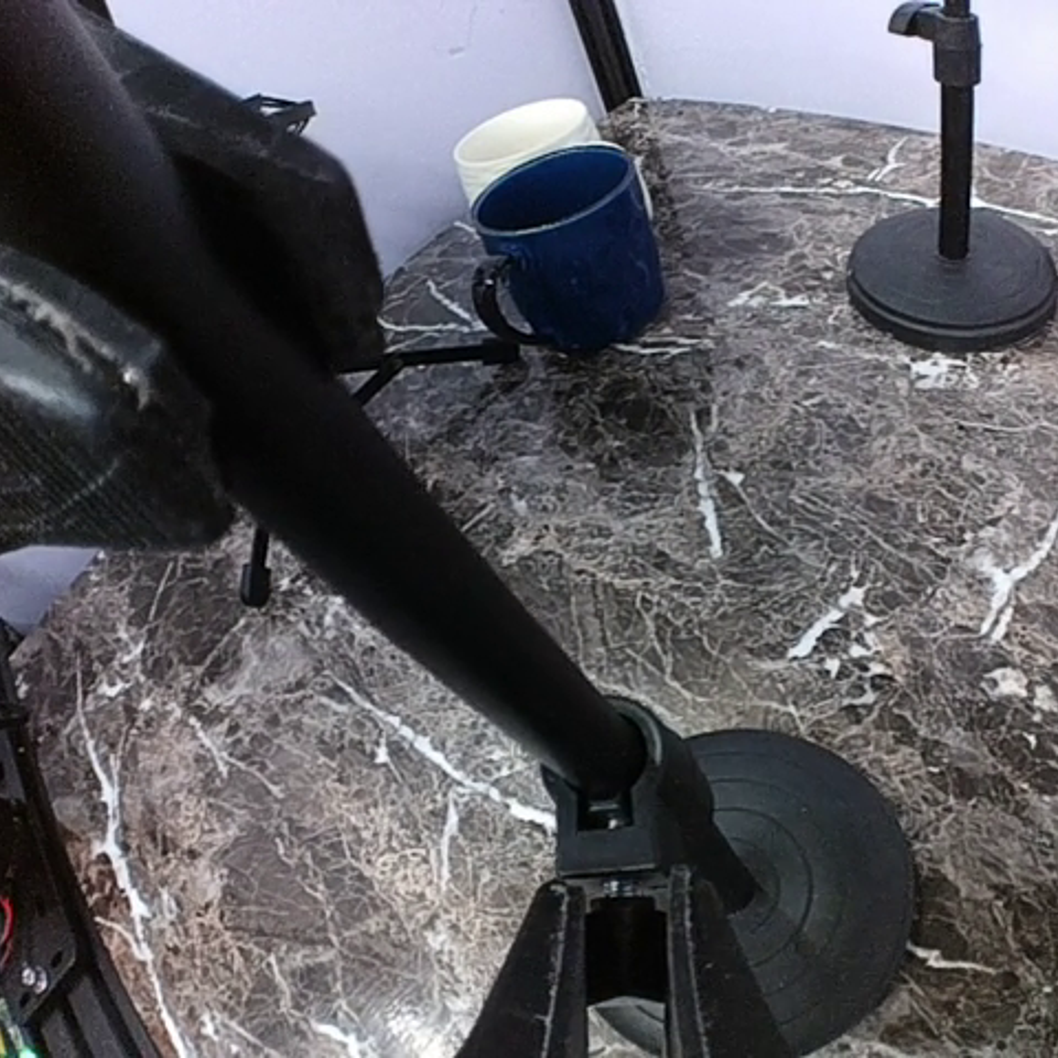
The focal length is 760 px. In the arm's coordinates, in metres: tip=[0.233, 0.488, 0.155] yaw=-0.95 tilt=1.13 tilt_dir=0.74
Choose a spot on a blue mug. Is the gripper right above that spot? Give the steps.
Blue mug: at (576, 221)
Where the gripper would land: (742, 982)
Error right in the picture ≈ -0.039 m
Error up in the picture ≈ 0.302 m
Picture right, in the arm's axes = (cos(yaw), sin(yaw)) = (cos(-0.95), sin(-0.95)) = (0.582, -0.813)
Picture up, in the arm's axes = (-sin(yaw), cos(yaw)) = (0.813, 0.582)
Move = error right · picture right + error up · picture up = -0.039 · (0.582, -0.813) + 0.302 · (0.813, 0.582) = (0.223, 0.207) m
Target = tip + move = (0.233, 0.488) + (0.223, 0.207) = (0.456, 0.695) m
Length of the move = √(0.223² + 0.207²) = 0.304 m
Lined up (within 0.02 m)? 0.304 ≥ 0.02, so no
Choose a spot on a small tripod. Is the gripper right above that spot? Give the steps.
Small tripod: at (948, 276)
Where the gripper would land: (742, 982)
Error right in the picture ≈ 0.135 m
Error up in the picture ≈ 0.294 m
Picture right, in the arm's axes = (cos(yaw), sin(yaw)) = (cos(-0.95), sin(-0.95)) = (0.582, -0.813)
Picture up, in the arm's axes = (-sin(yaw), cos(yaw)) = (0.813, 0.582)
Move = error right · picture right + error up · picture up = 0.135 · (0.582, -0.813) + 0.294 · (0.813, 0.582) = (0.318, 0.061) m
Target = tip + move = (0.233, 0.488) + (0.318, 0.061) = (0.551, 0.549) m
Length of the move = √(0.318² + 0.061²) = 0.324 m
Lined up (within 0.02 m)? 0.324 ≥ 0.02, so no
